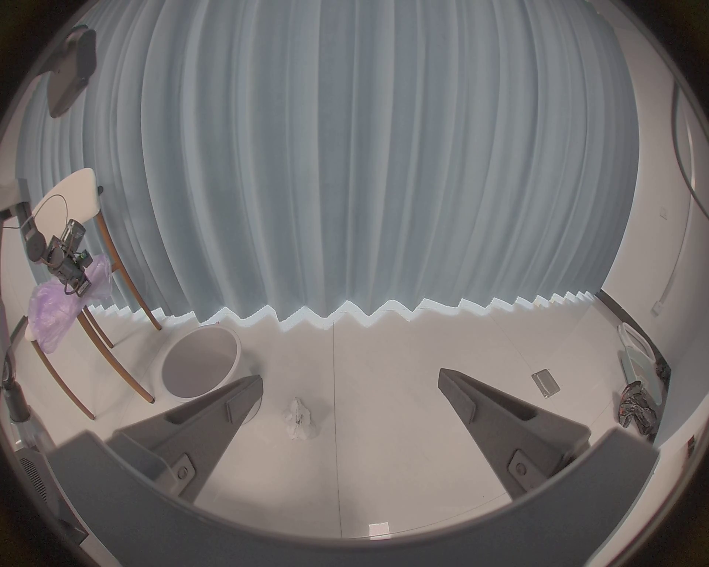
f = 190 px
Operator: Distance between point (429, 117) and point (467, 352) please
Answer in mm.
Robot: 782 mm.
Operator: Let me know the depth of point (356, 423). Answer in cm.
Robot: 45.0 cm.
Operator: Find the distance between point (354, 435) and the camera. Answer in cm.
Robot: 42.4 cm.
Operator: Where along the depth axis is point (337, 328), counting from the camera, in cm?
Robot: 73.7 cm.
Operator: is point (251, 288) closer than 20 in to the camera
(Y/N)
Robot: N.
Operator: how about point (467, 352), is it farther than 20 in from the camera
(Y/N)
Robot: Y.
